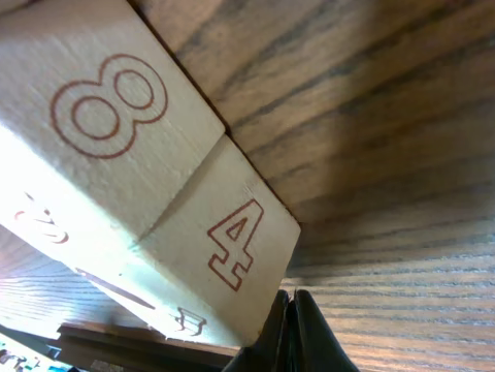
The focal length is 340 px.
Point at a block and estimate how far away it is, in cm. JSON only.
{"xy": [196, 278], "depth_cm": 5.7}
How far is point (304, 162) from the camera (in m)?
0.067
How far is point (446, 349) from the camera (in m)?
0.100
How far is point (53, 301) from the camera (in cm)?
27.1
